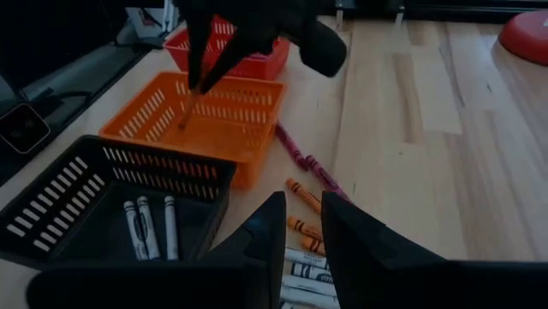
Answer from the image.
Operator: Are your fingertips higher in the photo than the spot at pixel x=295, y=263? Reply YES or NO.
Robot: YES
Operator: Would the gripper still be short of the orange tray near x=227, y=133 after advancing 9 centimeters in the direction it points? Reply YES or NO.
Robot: YES
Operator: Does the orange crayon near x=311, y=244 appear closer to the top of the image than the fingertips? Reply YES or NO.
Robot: NO
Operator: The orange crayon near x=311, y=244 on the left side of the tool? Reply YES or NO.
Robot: NO
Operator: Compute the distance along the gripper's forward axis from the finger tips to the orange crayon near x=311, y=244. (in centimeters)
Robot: 8.9 centimeters
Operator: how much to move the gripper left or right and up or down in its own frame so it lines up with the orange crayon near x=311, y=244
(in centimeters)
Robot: right by 1.7 centimeters, down by 9.0 centimeters
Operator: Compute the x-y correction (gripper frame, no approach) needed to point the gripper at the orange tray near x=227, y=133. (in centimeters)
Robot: left by 6.9 centimeters, down by 3.4 centimeters
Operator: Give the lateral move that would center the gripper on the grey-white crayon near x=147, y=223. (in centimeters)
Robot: left by 12.2 centimeters
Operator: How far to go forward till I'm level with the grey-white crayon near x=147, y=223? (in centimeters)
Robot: 10.7 centimeters
